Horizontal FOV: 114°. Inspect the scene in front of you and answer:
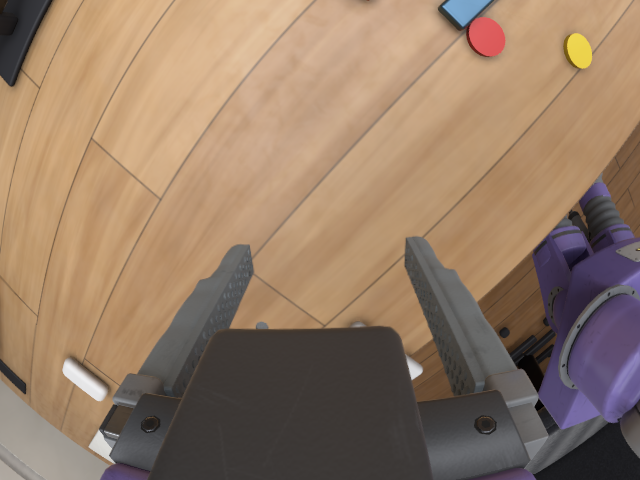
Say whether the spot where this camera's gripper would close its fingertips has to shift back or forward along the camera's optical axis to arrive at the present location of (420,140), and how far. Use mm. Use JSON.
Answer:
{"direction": "forward", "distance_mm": 145}

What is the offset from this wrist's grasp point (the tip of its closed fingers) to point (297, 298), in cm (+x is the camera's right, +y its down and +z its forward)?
(-3.2, 6.5, 22.6)

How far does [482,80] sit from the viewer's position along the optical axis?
28.2 cm

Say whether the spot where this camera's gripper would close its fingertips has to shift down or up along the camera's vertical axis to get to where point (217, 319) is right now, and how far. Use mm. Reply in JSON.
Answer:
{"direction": "down", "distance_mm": 22}

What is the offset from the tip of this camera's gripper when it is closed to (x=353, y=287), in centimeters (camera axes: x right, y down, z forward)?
(3.6, 4.9, 21.7)

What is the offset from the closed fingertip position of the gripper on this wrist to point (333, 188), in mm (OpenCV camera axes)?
(10, -62, 170)

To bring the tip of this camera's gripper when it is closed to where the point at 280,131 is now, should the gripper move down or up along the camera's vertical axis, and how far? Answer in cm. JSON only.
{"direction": "up", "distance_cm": 11.9}

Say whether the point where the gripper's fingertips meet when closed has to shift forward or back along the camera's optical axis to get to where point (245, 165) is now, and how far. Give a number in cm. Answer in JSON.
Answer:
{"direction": "forward", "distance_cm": 16.3}

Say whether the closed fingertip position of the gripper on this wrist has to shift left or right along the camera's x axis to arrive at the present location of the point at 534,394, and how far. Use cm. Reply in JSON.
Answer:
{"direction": "right", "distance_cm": 4.9}

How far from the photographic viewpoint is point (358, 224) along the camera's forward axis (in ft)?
1.158

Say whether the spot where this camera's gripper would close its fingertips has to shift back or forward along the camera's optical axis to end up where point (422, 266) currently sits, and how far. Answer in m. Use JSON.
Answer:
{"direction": "back", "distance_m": 0.037}

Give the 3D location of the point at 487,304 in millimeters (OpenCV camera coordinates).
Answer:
(736, 283, 1267)

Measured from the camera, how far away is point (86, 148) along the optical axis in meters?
0.324

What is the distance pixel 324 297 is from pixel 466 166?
0.746ft

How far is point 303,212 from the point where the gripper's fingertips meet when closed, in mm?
187

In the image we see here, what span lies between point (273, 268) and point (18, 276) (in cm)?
51.3

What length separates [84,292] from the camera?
41.3cm

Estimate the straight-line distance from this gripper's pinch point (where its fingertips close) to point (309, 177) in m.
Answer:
0.182

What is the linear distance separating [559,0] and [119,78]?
0.528 m

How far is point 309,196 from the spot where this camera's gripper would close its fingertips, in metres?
0.183
